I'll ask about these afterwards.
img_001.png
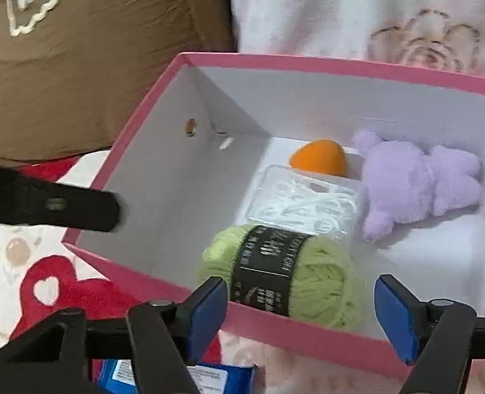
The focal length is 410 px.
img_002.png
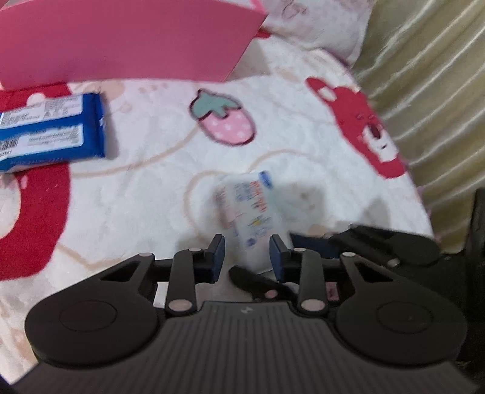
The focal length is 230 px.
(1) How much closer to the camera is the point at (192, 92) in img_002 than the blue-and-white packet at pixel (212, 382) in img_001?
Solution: 5.9cm
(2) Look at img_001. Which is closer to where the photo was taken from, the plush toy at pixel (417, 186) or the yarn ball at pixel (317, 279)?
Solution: the yarn ball
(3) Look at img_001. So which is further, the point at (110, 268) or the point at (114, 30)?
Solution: the point at (114, 30)
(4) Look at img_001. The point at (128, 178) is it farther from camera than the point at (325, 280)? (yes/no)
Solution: yes
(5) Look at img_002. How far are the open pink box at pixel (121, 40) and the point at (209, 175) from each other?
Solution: 15.5cm
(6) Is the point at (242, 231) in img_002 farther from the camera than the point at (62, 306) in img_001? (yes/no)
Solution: no
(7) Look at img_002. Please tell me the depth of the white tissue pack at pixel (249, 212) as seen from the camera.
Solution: 17.6cm
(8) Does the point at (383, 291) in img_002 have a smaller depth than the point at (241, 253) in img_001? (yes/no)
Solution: yes
